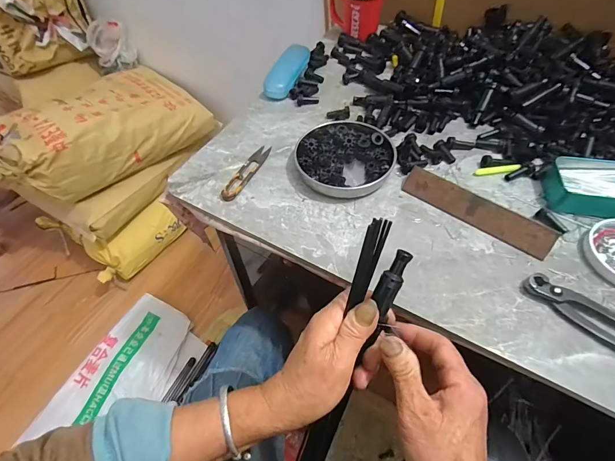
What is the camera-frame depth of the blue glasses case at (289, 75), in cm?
64.0
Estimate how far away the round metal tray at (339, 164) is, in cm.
49.4
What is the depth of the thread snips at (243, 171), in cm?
50.7
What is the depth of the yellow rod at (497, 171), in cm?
47.8
